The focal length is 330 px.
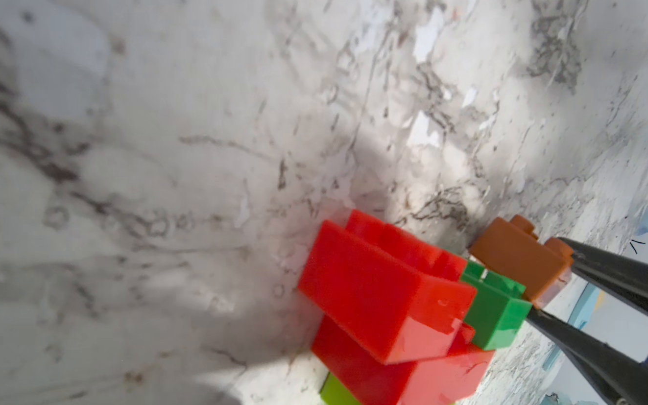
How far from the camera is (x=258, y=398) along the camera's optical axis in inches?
3.62

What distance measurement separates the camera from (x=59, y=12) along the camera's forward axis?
0.044 m

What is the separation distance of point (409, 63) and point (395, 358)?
0.069 meters

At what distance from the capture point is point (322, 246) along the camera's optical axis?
86mm

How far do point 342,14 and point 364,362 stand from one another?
7.9 cm

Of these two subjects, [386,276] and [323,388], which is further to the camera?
[323,388]

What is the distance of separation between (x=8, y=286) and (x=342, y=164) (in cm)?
6.9

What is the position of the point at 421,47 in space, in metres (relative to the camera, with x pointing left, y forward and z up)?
(-0.025, 0.093, 0.038)

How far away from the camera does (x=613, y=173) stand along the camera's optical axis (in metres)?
0.300

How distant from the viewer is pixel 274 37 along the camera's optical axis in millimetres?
65

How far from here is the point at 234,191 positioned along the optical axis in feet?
0.223

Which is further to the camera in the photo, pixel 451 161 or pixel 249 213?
pixel 451 161

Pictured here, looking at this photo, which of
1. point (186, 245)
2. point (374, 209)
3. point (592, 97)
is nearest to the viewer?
point (186, 245)

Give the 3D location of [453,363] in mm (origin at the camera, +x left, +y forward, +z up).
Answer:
(-37, 93, -44)

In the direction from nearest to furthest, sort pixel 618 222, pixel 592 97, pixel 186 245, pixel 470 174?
pixel 186 245
pixel 470 174
pixel 592 97
pixel 618 222

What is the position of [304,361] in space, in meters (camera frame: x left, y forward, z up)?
(0.006, 0.101, -0.048)

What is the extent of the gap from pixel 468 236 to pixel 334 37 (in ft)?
0.355

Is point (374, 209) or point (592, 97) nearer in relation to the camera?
point (374, 209)

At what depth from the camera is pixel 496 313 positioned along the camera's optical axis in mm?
106

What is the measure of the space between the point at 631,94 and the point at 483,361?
0.778 feet

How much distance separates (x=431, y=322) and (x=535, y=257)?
0.215ft

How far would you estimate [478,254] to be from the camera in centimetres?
13.3

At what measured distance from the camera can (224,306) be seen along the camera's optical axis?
0.074m
